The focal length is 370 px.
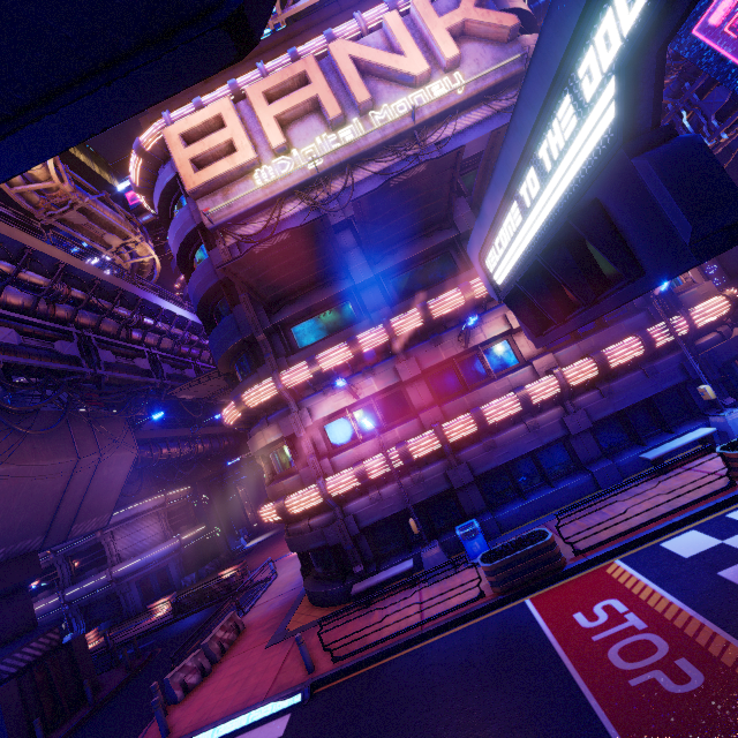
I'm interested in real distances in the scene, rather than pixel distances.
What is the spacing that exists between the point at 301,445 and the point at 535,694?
11.1 meters

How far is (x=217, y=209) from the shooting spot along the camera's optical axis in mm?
15602

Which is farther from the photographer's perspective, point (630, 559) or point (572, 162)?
point (630, 559)

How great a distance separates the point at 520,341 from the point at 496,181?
1309 cm

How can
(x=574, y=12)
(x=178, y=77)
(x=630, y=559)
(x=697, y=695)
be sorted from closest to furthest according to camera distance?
(x=178, y=77), (x=574, y=12), (x=697, y=695), (x=630, y=559)

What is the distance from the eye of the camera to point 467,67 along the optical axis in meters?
15.8

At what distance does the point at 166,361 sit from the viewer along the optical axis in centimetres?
2559

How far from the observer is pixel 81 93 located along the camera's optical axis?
143 cm

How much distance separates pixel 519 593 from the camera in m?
10.1

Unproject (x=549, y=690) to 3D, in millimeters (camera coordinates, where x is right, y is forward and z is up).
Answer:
(3404, 6961, -6058)

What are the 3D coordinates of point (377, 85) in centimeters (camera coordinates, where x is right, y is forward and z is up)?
(38, 1614, 1238)

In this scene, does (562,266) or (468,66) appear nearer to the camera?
(562,266)

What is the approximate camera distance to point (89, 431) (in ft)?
67.9

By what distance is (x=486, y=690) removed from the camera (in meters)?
7.63

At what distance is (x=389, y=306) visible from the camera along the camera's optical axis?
16.4 metres

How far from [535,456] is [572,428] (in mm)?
1781

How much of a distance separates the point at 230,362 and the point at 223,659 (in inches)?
489

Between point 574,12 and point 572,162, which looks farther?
point 572,162

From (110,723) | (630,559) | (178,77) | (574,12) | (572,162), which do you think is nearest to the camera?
(178,77)

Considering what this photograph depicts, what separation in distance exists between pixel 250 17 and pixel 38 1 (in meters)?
0.69

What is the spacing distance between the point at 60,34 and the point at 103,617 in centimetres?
4622

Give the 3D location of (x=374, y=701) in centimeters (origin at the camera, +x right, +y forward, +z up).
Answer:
(12, 880, -793)

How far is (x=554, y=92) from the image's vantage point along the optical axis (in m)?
2.37
